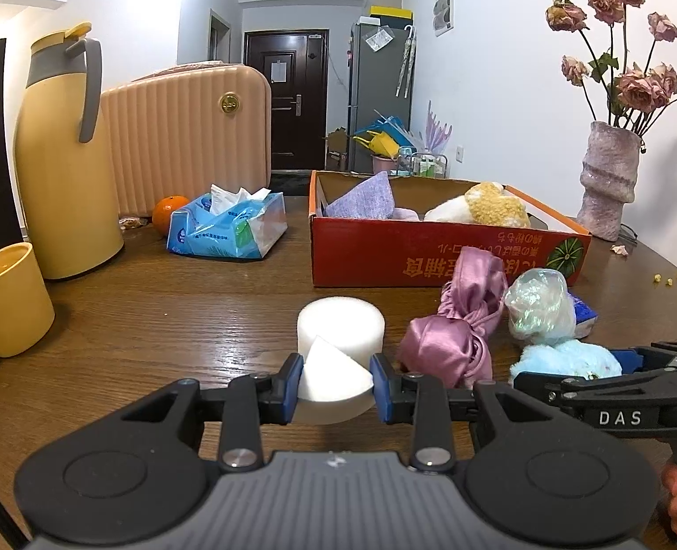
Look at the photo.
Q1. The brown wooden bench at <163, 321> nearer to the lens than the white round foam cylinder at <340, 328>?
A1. no

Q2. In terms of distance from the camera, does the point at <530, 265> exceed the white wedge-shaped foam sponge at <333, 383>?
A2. yes

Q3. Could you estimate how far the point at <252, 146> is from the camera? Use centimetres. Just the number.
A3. 44.8

